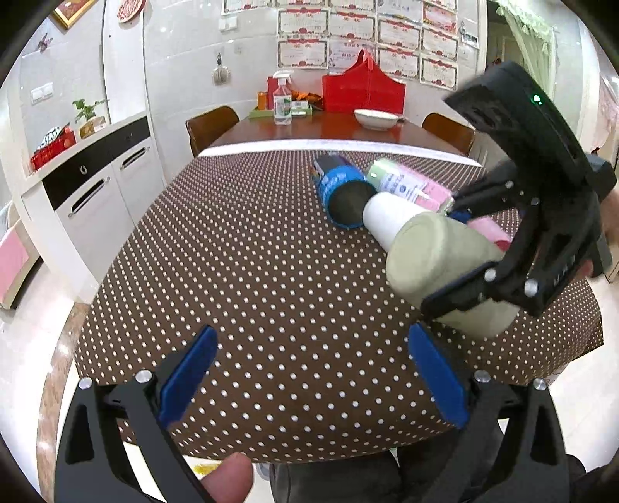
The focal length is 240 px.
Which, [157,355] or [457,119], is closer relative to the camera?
[157,355]

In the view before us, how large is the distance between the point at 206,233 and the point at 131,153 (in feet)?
4.123

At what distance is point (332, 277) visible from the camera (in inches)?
9.30

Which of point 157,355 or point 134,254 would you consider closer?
point 157,355

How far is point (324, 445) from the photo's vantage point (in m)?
0.129

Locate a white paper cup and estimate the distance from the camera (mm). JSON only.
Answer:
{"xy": [387, 221], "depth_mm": 232}

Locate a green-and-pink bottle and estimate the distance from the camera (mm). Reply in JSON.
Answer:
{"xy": [402, 182], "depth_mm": 276}

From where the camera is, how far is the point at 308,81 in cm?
105.9

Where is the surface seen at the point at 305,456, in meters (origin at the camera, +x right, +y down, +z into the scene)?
(-0.004, 0.142, 0.125)

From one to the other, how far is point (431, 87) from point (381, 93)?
0.461 meters

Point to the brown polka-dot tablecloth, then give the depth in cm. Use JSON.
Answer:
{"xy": [252, 252], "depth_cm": 26.2}

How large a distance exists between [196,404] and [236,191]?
12.58 inches

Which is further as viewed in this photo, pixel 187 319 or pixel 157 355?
pixel 187 319

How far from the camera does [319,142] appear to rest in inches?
22.64

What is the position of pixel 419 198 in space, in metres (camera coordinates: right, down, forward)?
(0.131, -0.070, 0.258)

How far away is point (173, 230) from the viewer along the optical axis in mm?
295

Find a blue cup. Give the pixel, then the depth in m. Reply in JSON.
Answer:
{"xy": [344, 194], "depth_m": 0.270}

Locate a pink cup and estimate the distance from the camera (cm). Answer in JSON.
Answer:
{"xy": [491, 232], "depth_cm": 20.2}

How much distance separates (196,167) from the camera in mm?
467

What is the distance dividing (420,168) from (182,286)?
520 millimetres

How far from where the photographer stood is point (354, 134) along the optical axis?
0.661 meters

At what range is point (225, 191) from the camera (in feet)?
1.216
